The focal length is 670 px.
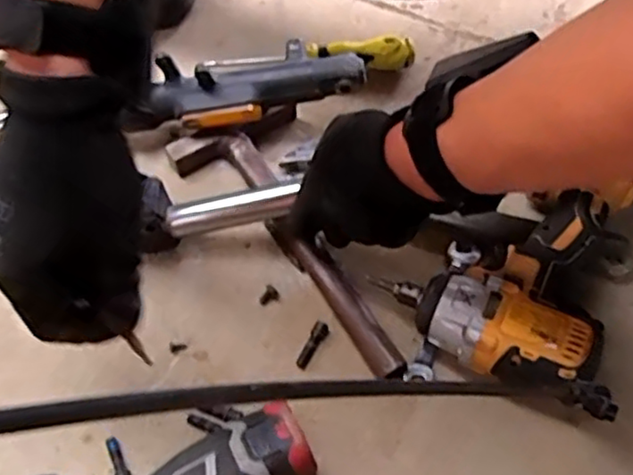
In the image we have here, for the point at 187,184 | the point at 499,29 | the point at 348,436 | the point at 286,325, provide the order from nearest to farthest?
the point at 348,436, the point at 286,325, the point at 187,184, the point at 499,29

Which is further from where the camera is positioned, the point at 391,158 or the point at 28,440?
the point at 28,440

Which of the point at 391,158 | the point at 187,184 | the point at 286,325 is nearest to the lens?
the point at 391,158

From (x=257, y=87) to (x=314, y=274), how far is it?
0.167 m

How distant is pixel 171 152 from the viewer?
578 millimetres

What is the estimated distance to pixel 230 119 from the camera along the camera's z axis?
22.66 inches

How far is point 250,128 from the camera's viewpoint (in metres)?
0.603

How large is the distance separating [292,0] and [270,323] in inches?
14.65

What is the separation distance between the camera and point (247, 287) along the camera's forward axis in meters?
0.526

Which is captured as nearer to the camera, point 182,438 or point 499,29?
point 182,438

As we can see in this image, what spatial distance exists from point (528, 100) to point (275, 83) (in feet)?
1.046

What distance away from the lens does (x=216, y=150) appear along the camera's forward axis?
595mm

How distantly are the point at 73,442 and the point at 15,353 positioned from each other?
0.094 m

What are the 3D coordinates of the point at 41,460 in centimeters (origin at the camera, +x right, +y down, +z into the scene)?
(-19.3, 15.7, 46.7)

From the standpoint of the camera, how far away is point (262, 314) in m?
0.513

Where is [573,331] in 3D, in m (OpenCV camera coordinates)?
(0.169, 0.062, 0.427)

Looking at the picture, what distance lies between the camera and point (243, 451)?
1.338ft

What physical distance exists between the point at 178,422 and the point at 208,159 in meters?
0.236

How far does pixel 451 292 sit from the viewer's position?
455 millimetres

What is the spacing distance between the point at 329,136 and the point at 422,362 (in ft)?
0.581

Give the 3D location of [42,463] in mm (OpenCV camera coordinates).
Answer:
(-192, 159, 465)

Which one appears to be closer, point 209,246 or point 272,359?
point 272,359

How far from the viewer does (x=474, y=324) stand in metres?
0.438
